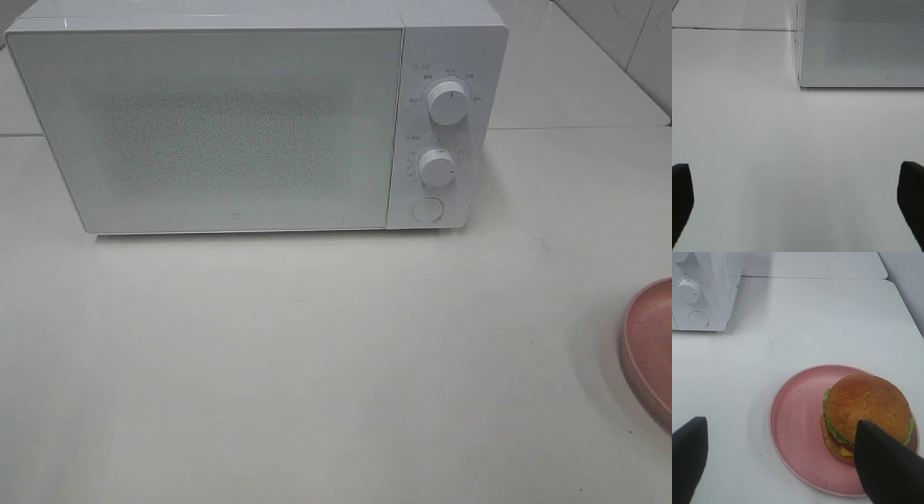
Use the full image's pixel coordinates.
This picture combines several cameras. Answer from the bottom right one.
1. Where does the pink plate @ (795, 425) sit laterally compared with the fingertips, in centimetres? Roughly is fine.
Just about 2 centimetres right.
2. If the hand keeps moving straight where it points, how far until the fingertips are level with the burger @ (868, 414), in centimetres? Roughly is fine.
Roughly 14 centimetres.
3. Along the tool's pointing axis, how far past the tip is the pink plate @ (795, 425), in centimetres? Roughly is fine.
It's 23 centimetres.
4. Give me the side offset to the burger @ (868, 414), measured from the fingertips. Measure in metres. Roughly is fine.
0.09 metres right to line up with the burger @ (868, 414).
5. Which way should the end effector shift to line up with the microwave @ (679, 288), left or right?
I'm going with left.
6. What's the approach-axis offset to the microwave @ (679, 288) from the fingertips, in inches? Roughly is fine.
14 inches from the fingertips.
